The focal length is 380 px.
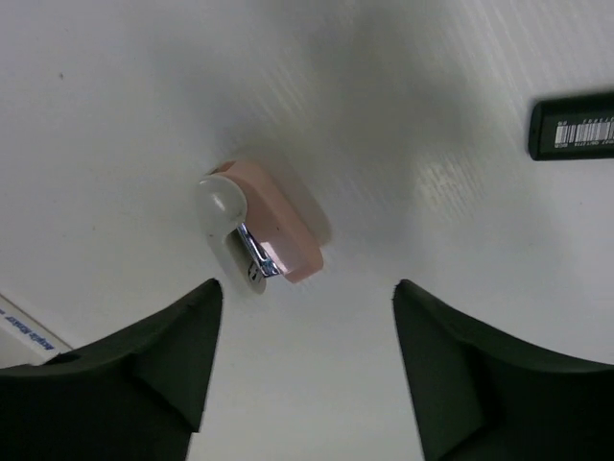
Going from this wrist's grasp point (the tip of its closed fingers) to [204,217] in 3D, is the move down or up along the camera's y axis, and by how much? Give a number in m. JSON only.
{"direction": "up", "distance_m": 0.029}

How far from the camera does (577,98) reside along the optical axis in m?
0.146

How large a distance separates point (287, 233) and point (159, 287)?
0.309ft

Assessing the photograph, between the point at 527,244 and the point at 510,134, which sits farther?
the point at 527,244

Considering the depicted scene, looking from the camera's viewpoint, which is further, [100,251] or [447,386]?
[100,251]

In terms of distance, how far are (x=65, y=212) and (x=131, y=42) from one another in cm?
9.8

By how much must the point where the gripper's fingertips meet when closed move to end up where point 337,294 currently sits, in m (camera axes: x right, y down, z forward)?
(0.015, 0.010, 0.054)

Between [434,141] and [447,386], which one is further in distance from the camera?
[434,141]

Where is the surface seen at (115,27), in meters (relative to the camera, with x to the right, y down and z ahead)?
(-0.083, -0.087, 0.157)

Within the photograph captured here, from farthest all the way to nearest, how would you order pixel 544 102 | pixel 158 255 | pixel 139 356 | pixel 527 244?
1. pixel 158 255
2. pixel 527 244
3. pixel 544 102
4. pixel 139 356

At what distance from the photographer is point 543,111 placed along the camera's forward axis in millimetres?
147

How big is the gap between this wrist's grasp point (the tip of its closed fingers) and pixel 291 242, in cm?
3.0

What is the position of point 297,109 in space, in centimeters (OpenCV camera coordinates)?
(-0.7, -5.4, 16.3)

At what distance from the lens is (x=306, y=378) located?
0.766 ft

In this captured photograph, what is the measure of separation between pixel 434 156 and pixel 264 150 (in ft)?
0.249

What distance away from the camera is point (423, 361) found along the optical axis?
11.3 centimetres

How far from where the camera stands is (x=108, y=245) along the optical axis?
0.677 feet

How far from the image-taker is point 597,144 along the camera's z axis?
14.4cm

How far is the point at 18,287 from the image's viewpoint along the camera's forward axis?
228mm

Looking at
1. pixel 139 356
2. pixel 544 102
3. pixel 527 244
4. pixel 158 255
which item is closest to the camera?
pixel 139 356

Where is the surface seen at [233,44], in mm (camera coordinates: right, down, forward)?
(-33, -79, 155)

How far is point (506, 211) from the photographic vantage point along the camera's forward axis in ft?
0.566

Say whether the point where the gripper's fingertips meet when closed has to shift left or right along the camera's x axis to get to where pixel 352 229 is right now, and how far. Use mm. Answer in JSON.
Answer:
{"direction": "right", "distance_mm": 22}

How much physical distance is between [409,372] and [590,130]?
0.115m

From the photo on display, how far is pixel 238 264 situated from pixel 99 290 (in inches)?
4.19

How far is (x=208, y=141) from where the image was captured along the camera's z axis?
0.174 metres

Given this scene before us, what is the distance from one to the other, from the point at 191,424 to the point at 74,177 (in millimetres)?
144
